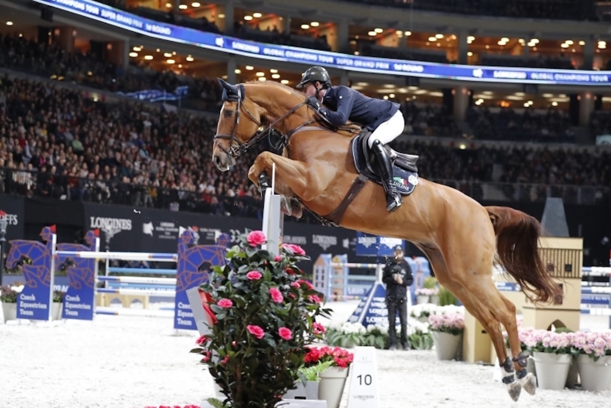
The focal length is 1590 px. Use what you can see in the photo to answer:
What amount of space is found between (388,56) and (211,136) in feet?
50.9

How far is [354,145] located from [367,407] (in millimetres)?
2090

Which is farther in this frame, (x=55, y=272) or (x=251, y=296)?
(x=55, y=272)

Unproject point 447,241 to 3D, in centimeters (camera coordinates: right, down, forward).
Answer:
(118, 31, 1325)

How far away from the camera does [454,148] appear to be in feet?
241

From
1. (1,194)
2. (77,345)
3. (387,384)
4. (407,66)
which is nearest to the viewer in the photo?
(387,384)

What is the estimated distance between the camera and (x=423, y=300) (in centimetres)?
4572

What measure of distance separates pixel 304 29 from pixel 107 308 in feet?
152

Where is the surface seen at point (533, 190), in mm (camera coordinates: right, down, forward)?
(8478, -482, 59062)

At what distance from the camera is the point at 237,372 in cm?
930

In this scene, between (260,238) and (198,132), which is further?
(198,132)

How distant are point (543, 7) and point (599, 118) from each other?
6.13 meters

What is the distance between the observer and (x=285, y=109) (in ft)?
42.8

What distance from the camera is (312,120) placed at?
13.0 meters

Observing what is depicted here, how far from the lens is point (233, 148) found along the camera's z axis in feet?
41.0

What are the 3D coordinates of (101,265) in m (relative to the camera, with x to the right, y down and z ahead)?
(-5.30, 1.61, 41.37)

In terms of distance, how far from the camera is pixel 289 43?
6775 centimetres

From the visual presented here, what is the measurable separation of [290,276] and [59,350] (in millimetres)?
11764

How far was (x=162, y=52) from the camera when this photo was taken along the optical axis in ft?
220

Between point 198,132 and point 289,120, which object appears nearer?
point 289,120

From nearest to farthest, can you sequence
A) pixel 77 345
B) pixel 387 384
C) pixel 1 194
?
pixel 387 384 < pixel 77 345 < pixel 1 194

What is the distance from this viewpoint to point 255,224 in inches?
1684

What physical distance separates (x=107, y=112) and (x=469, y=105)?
30609 millimetres
